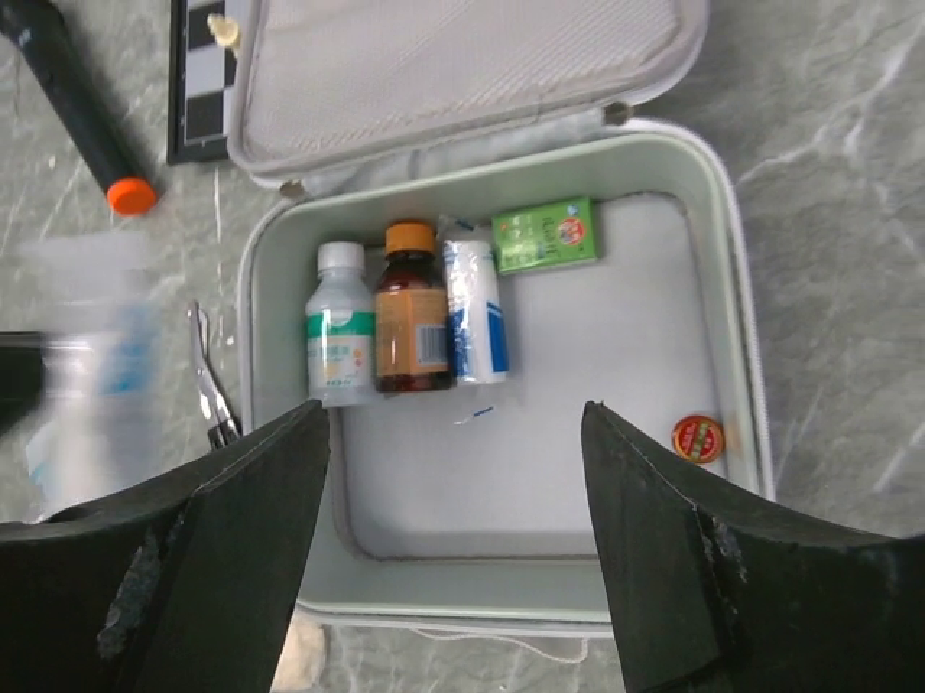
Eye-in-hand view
Q: how far ahead along the gripper direction is the white bottle at (341, 303)
A: 15.1cm
Q: Would the gripper have to move left or right to meet the orange cap at (130, 195)?
A: left
Q: What's the camera depth reading for the orange cap at (130, 195)?
A: 43.1cm
Q: left or right for the white bottle at (341, 303)
A: left
